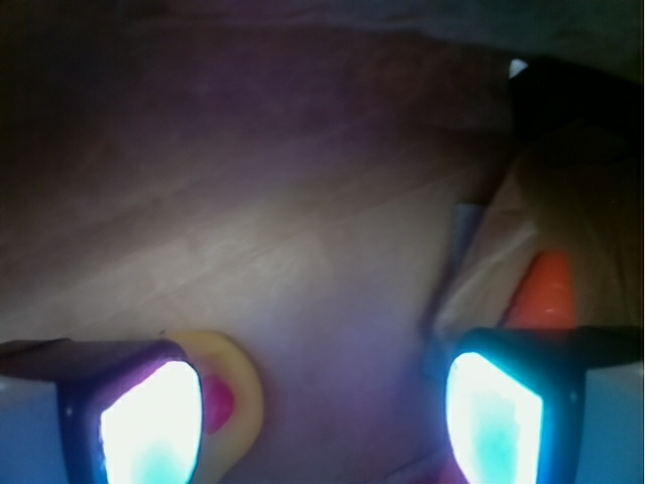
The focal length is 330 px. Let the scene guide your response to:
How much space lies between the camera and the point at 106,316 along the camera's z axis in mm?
83
